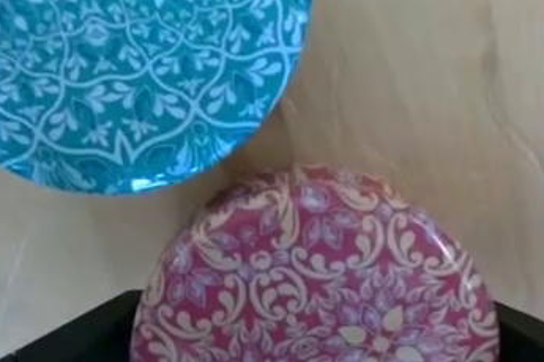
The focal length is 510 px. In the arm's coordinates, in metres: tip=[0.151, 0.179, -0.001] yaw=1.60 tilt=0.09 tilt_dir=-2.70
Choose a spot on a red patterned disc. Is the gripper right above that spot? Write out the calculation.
Red patterned disc: pixel (312, 337)
Spot straight below the gripper: (309, 314)
Offset right in the picture ≈ -0.001 m
Offset up in the picture ≈ 0.010 m, ignoring height (the point only appears below the landing spot because of the viewpoint)
Picture right, in the arm's axes = (cos(yaw), sin(yaw)) = (cos(1.60), sin(1.60)) = (-0.029, 1.000)
Picture up, in the arm's axes = (-sin(yaw), cos(yaw)) = (-1.000, -0.029)
Move = offset right · picture right + offset up · picture up = -0.001 · (-0.029, 1.000) + 0.010 · (-1.000, -0.029) = (-0.010, -0.001) m
Target = tip + move = (0.151, 0.179) + (-0.010, -0.001) = (0.141, 0.178) m
Length of the move = √((-0.010)² + (-0.001)²) = 0.010 m
Lined up (within 0.02 m)? 0.010 < 0.02, so yes
